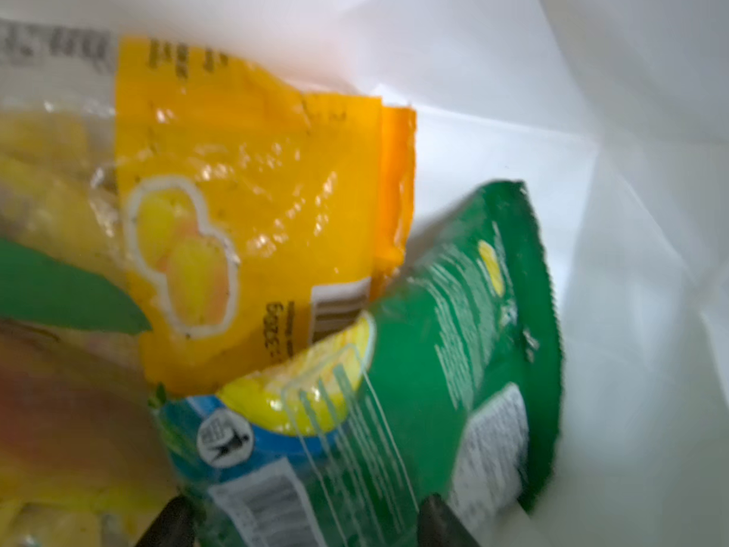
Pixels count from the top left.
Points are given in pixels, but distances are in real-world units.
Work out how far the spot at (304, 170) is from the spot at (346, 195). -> 0.013 m
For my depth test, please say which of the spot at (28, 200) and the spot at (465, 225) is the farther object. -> the spot at (465, 225)
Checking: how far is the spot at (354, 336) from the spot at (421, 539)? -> 0.046 m
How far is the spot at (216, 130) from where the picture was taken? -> 0.090 m
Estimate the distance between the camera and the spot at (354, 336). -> 0.092 m
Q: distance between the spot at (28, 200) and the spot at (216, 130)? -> 0.043 m
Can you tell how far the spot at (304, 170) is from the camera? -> 0.100 m
